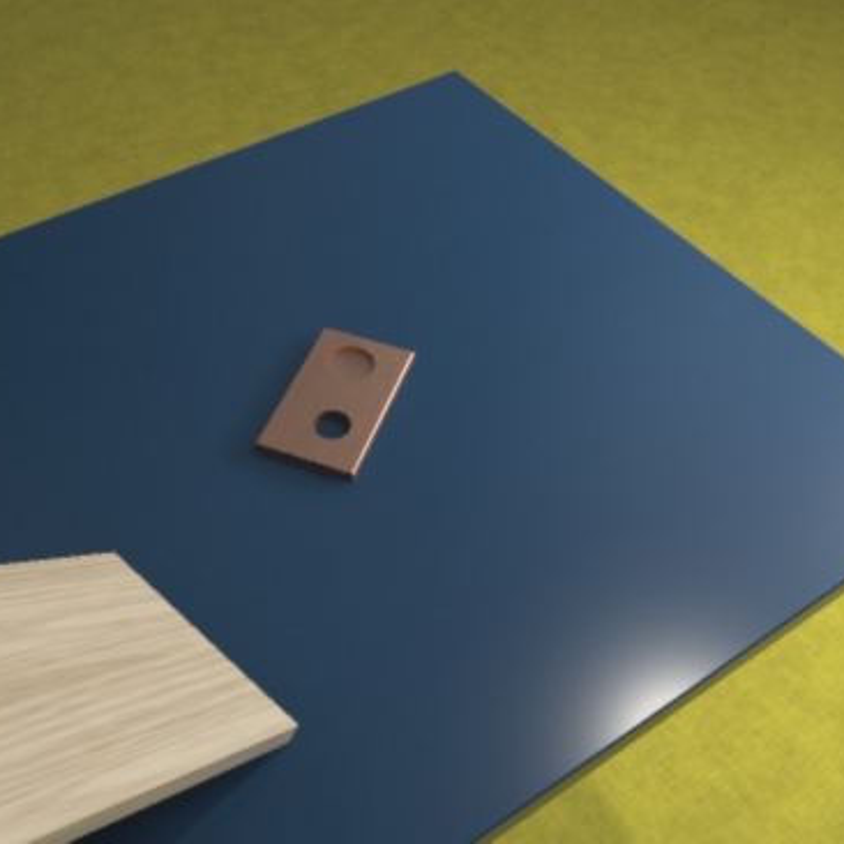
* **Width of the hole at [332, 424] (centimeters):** 3
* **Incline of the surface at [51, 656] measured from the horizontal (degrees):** 44
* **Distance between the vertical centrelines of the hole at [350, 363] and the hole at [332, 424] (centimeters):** 6
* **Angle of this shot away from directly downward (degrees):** 40
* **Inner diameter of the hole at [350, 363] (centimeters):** 4
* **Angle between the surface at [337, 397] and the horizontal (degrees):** 1
